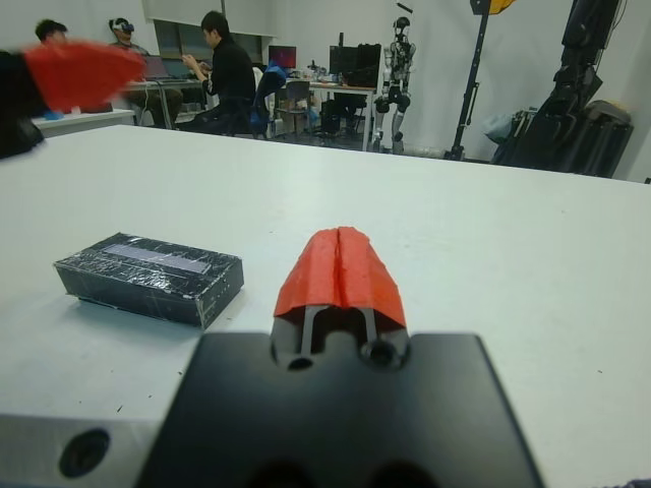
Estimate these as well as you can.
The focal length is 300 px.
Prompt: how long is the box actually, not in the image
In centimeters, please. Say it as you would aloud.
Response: Twelve centimetres.

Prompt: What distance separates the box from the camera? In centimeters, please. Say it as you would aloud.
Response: Twenty centimetres.

